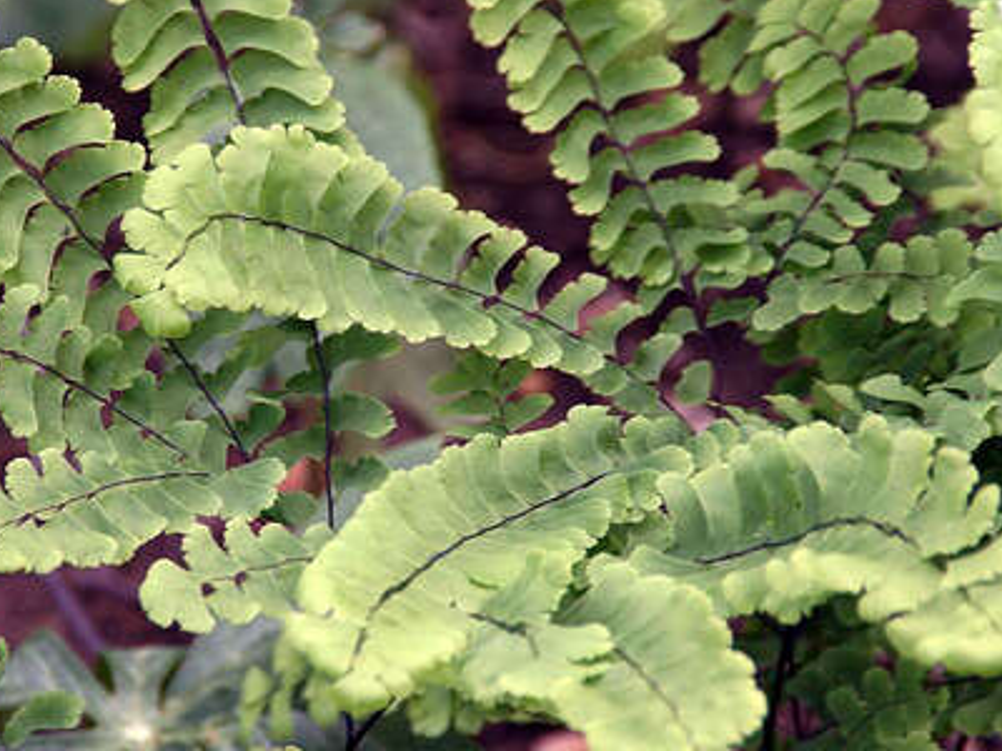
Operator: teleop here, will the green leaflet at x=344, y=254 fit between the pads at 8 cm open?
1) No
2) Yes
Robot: 2) Yes
